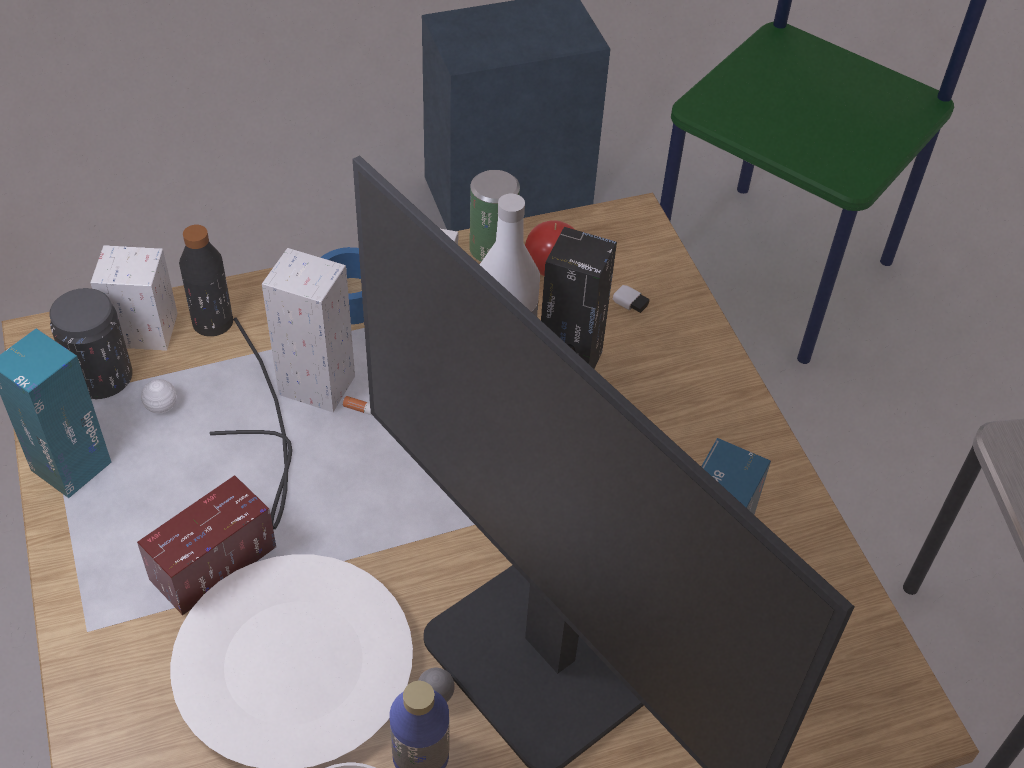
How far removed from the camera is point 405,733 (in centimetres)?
127.8

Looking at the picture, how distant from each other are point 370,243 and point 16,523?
4.900 feet

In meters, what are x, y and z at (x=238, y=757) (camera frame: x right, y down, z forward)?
(-0.278, 0.380, 1.341)

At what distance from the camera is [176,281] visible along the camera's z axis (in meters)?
2.873

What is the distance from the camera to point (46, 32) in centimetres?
343.5

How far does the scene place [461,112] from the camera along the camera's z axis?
2726mm

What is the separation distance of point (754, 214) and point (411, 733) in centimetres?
205.9

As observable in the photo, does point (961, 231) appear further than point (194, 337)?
Yes

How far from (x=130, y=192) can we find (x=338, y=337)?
1.654 meters

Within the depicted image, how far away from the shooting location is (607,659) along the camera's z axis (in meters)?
1.271

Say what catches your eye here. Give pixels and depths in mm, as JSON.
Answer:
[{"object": "box", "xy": [579, 291], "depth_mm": 1573}]

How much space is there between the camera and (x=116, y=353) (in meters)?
1.614

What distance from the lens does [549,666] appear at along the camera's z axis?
1428 millimetres

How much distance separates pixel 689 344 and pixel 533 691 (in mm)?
556

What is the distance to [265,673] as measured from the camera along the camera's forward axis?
1416 millimetres

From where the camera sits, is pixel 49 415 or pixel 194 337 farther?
pixel 194 337

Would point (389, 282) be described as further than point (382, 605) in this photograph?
No

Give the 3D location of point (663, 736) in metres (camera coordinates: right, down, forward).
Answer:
(0.160, 0.371, 1.391)
